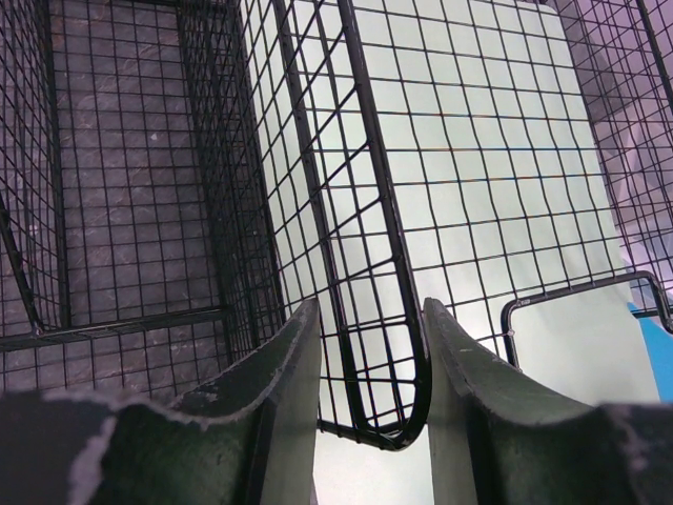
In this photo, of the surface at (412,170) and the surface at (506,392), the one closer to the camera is the surface at (506,392).
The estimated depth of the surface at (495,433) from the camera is 0.053 meters.
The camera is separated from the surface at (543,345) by 0.396 meters.
